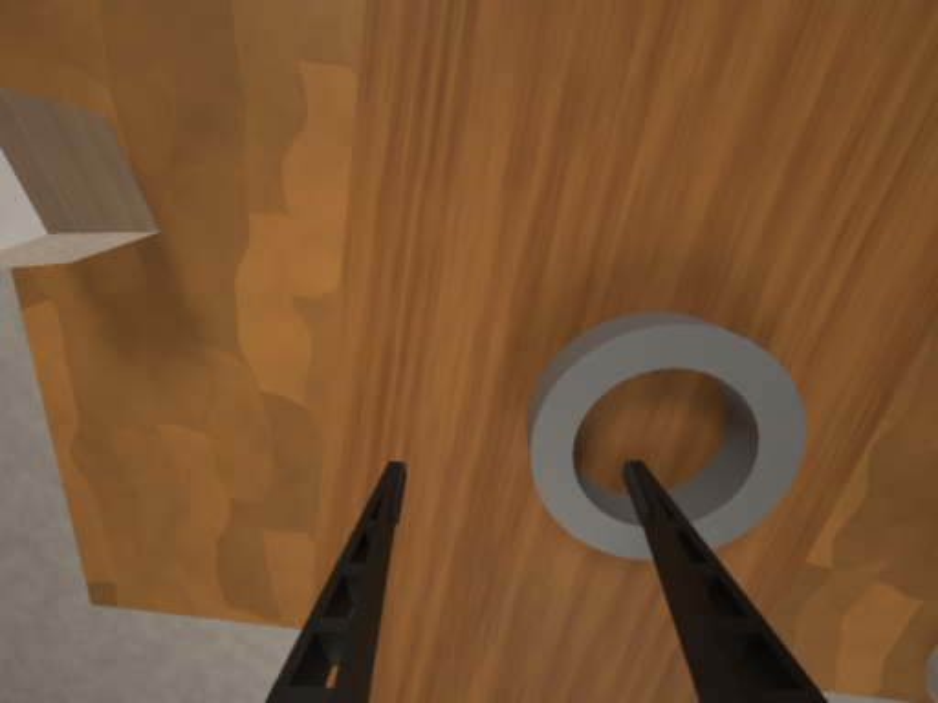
Q1. How far must I push the gripper forward so the fingertips line up with the block near 63,183, in centimeters? Answer in JSON.
A1. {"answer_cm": 7.4}

Q2. remaining end effector advance to the spot at 240,302, in centimeters? Answer in JSON.
A2. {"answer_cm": 9.1}

Q3. Please report the distance between the fingertips and the roll of tape near 722,482. (in centimeters) Answer in JSON.
A3. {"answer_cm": 12.7}

Q4. Is the spot at 327,312 on the gripper's line, within 3 cm? Answer in JSON.
A4. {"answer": false}

Q5. In gripper-forward terms, how far away is the spot at 327,312 from the tips, in centimeters? Answer in JSON.
A5. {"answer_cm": 8.8}

